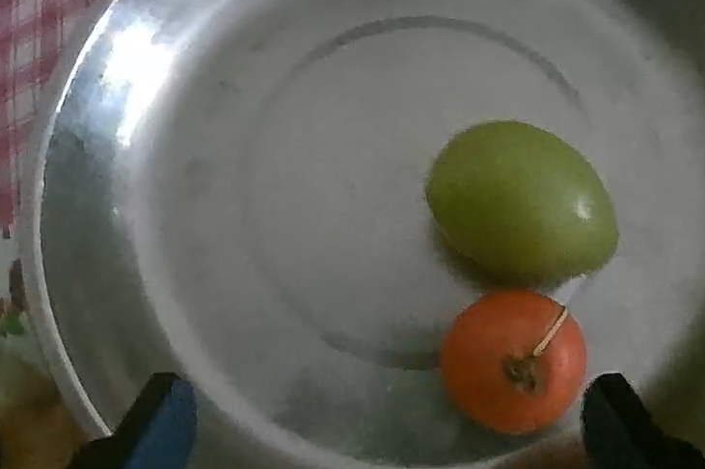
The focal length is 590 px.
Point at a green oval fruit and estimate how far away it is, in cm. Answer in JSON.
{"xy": [518, 199], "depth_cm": 13.6}
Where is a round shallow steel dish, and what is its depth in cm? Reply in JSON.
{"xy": [250, 113], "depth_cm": 18.6}
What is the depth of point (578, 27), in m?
0.180
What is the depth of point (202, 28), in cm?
18.9
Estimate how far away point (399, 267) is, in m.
0.169
